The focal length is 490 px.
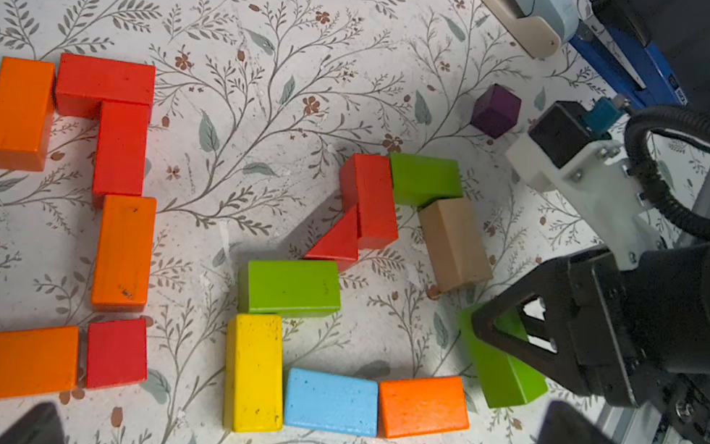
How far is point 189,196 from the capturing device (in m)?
0.32

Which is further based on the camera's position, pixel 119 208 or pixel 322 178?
pixel 322 178

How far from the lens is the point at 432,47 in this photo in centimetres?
46.6

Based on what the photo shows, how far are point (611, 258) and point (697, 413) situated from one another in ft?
0.77

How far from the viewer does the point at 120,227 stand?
10.71 inches

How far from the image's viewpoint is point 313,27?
0.41m

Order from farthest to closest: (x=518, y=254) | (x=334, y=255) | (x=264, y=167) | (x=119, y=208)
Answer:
(x=518, y=254)
(x=264, y=167)
(x=334, y=255)
(x=119, y=208)

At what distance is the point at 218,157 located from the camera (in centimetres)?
34.0

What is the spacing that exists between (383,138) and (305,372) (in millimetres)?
192

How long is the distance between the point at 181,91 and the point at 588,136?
0.27 meters

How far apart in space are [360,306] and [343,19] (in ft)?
0.78

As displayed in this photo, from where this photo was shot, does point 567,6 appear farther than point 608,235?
Yes

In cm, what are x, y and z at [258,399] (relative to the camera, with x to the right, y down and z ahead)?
(-5.6, 9.1, 28.2)

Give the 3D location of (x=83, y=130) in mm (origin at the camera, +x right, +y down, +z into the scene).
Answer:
(-183, -57, 305)

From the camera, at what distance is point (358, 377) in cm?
34.2

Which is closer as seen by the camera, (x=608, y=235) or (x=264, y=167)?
(x=608, y=235)

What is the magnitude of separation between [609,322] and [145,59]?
0.33 m

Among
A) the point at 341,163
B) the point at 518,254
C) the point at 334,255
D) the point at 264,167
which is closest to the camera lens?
the point at 334,255

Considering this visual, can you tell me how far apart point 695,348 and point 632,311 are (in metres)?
0.03

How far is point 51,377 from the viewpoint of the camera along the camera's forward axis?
240 millimetres

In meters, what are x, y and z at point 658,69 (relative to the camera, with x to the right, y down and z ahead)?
(0.310, -0.150, 0.526)

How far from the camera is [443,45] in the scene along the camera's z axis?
0.47 m

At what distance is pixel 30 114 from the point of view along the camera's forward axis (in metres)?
0.27
